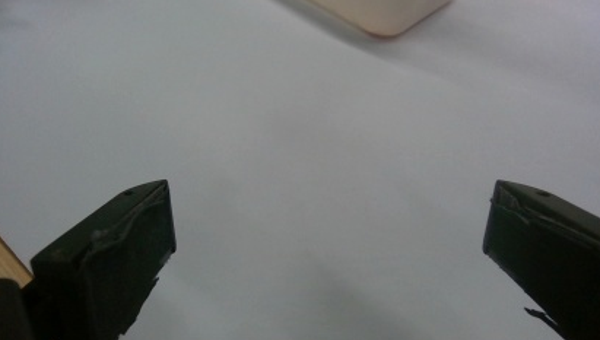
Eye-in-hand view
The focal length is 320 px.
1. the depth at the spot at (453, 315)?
0.145 m
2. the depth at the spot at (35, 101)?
0.215 m
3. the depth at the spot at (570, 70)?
0.247 m
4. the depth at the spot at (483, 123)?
0.210 m
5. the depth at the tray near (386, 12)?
0.232 m
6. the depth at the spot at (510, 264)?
0.078 m
